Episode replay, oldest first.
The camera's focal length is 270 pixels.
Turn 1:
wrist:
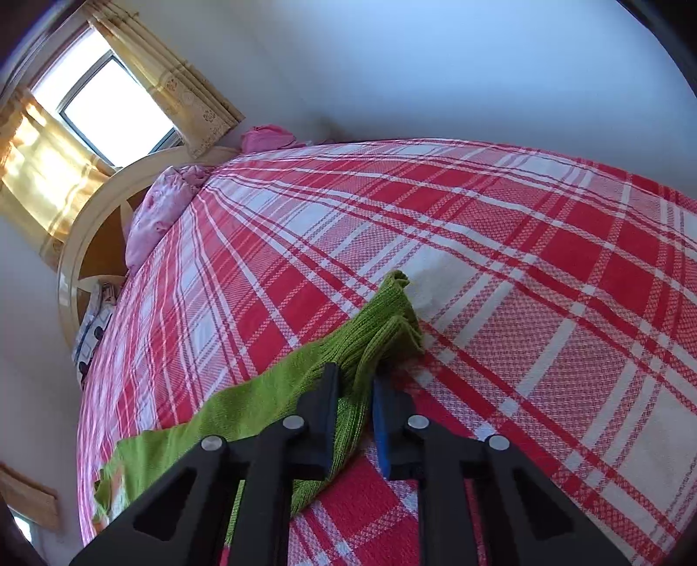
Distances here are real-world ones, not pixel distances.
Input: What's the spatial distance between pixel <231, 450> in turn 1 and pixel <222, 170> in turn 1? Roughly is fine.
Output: 127 cm
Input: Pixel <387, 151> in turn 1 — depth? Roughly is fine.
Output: 30 cm
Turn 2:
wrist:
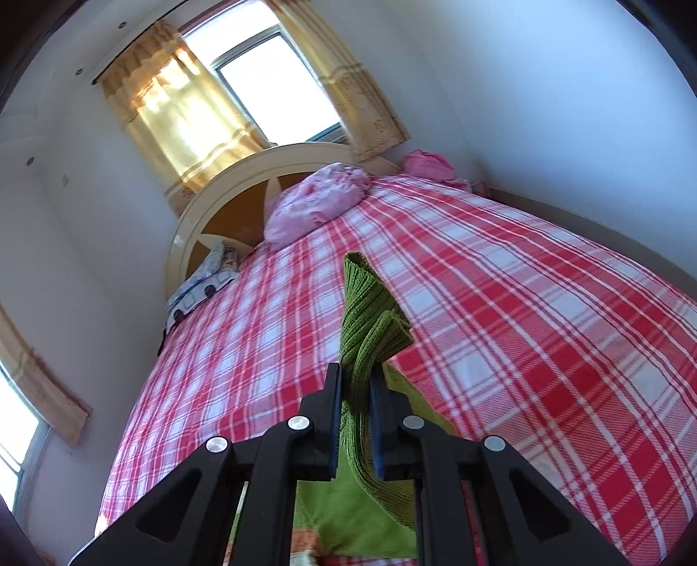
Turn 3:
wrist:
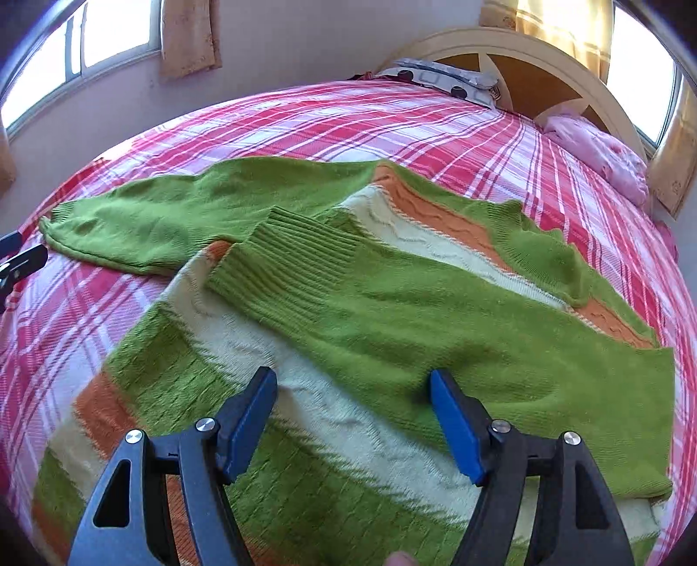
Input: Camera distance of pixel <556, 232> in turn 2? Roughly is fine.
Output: 40 cm
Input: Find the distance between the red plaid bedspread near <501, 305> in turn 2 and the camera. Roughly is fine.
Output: 36 cm
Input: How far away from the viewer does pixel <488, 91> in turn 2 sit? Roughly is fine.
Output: 98 cm
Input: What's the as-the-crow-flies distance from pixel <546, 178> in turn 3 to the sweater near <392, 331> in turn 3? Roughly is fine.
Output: 47 cm
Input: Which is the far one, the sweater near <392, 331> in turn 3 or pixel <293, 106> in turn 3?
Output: Pixel <293, 106> in turn 3
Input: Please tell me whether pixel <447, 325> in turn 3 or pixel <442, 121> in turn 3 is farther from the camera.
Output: Pixel <442, 121> in turn 3
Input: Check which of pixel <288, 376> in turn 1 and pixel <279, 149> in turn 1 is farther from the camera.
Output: Pixel <279, 149> in turn 1
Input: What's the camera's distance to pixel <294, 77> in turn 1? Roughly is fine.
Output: 126 cm
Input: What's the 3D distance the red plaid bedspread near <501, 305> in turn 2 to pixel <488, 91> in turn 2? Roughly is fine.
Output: 143 cm
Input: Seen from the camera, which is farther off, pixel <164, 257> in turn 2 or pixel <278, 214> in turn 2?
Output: Pixel <164, 257> in turn 2
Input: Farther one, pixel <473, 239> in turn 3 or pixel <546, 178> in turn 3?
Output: Pixel <546, 178> in turn 3
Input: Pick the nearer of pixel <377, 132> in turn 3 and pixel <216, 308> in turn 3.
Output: Pixel <216, 308> in turn 3
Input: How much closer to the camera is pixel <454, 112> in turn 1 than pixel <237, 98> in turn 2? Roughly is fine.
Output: 37 cm
